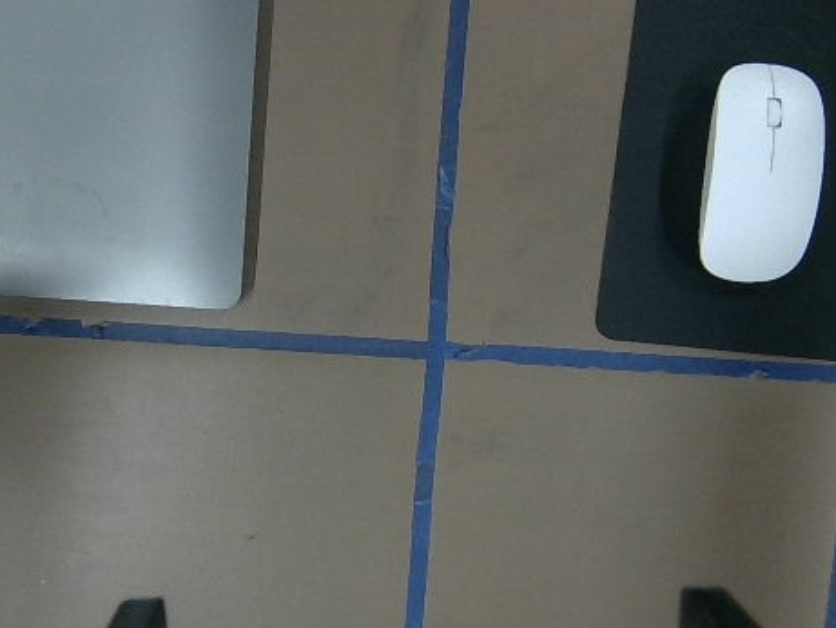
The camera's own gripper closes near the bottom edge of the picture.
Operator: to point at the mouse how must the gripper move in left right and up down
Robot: right 19.5 centimetres, up 11.9 centimetres
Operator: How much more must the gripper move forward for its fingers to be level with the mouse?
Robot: 27.9 centimetres
